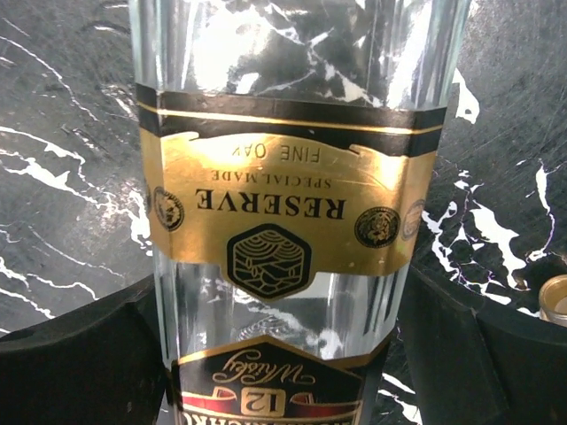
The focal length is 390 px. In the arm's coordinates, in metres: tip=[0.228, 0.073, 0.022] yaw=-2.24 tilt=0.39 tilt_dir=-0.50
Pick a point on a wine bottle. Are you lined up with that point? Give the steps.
Wine bottle: at (286, 204)
Going straight down, the gripper lands at: (294, 265)
Offset right in the image ≈ 0.003 m
Offset up in the image ≈ 0.053 m
Image right, in the arm's axes = (cos(yaw), sin(yaw)) = (cos(-2.24), sin(-2.24)) = (-0.620, -0.784)
Image up, in the arm's axes = (-sin(yaw), cos(yaw)) = (0.784, -0.620)
Move = offset right * image right + offset up * image up = 0.003 * (-0.620, -0.784) + 0.053 * (0.784, -0.620) = (0.040, -0.035) m
New position = tip + move = (0.228, 0.073) + (0.040, -0.035) = (0.268, 0.038) m
Distance to move = sqrt(0.040^2 + (-0.035)^2) = 0.053 m
Lined up (within 0.02 m)? 0.053 >= 0.02, so no
